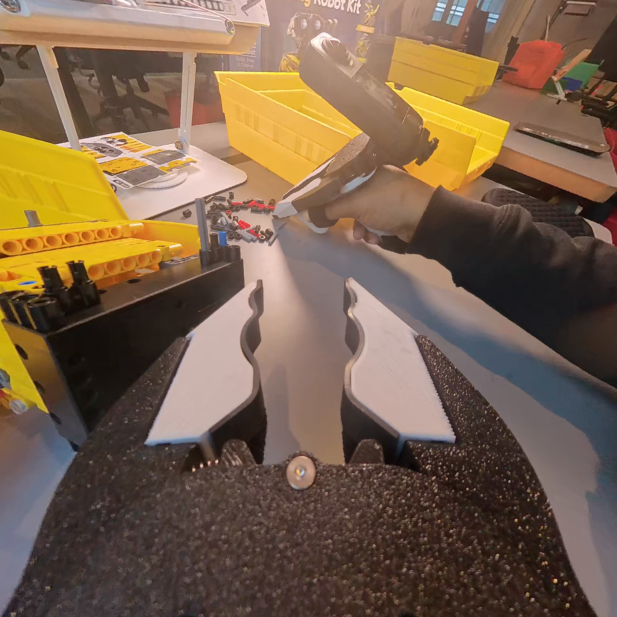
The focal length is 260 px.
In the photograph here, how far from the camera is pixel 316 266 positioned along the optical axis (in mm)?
306

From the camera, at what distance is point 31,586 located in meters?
0.041

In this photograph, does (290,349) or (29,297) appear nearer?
(29,297)

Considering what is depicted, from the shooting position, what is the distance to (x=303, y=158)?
377 mm

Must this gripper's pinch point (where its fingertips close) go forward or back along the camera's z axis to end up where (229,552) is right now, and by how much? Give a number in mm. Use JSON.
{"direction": "back", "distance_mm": 111}

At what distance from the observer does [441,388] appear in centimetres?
7.5

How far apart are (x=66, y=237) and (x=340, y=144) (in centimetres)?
30.0

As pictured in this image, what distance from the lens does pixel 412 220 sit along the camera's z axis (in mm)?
246

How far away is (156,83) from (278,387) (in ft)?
10.448

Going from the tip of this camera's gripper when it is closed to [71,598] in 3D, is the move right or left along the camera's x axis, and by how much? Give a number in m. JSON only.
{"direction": "left", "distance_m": 0.035}

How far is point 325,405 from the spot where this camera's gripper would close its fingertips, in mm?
103

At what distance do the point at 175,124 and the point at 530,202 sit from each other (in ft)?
7.554

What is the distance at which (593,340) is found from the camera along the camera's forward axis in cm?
22.1

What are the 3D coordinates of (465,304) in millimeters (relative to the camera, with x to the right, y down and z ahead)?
(183, -4, 302)

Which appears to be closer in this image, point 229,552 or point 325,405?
point 229,552

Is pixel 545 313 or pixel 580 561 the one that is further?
pixel 545 313

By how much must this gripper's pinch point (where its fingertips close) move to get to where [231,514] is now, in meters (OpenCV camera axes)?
(-0.014, 0.051, -0.107)

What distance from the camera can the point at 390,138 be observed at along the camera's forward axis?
0.720 feet

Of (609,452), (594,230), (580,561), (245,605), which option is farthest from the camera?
(594,230)

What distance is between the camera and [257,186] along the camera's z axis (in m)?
0.405

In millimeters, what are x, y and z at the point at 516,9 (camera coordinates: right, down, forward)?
(2871, -4126, 3572)

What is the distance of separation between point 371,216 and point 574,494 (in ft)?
0.896

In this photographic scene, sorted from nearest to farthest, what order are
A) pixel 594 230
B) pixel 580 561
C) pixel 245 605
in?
pixel 245 605 < pixel 580 561 < pixel 594 230

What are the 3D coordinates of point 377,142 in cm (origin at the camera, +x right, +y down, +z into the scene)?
(6.0, -14.4, 22.6)

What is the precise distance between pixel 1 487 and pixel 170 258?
0.513ft

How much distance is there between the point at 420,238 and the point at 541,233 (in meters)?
0.096

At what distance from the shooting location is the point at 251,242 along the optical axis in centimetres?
31.5
